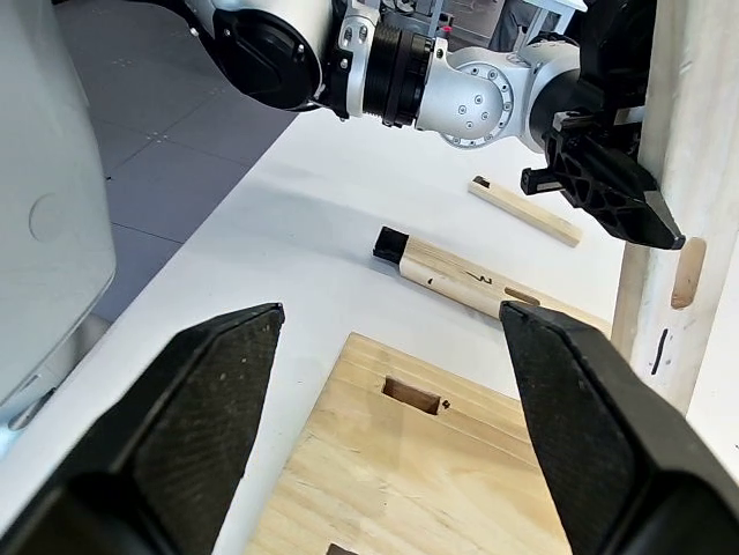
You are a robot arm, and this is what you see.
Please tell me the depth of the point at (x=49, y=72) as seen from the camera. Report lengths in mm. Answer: approx. 136 millimetres
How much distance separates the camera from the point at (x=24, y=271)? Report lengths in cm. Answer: approx. 14.8 centimetres
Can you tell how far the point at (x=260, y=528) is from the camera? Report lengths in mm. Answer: approx. 165 millimetres
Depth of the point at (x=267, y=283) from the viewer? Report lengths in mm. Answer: approx. 284 millimetres
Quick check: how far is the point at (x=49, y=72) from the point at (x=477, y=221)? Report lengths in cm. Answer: approx. 35.4 centimetres
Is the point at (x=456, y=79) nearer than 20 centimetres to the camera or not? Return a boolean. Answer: false
